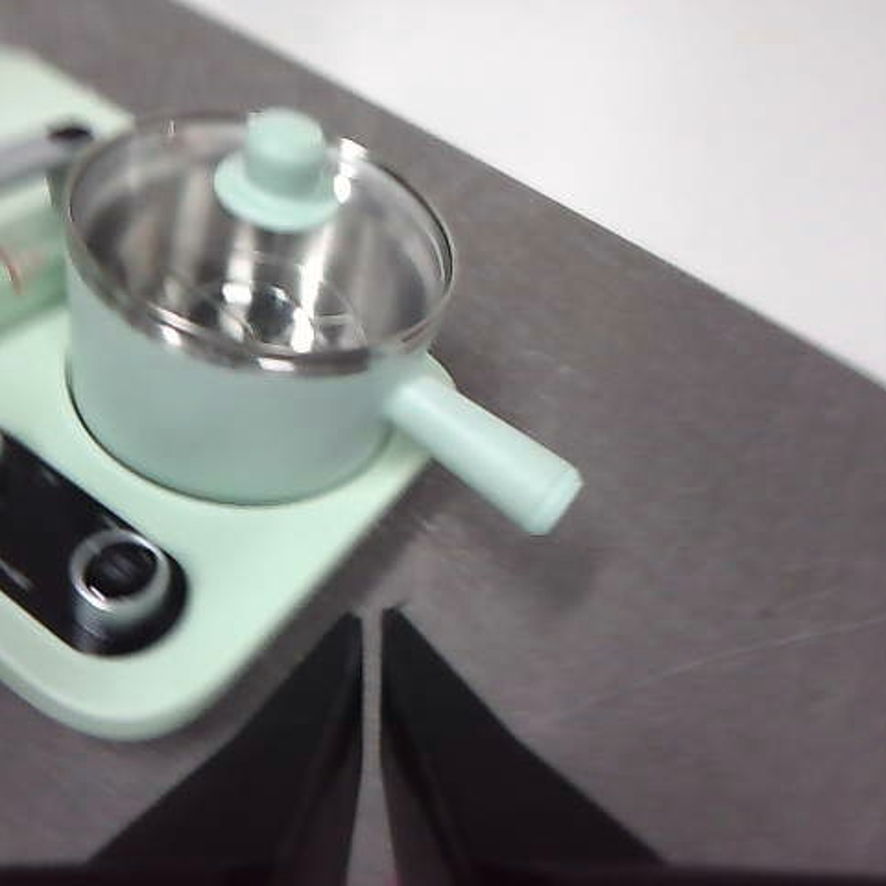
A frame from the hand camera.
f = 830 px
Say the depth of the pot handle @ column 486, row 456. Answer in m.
0.32 m
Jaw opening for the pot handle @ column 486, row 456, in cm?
3 cm
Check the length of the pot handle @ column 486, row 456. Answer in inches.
3 in
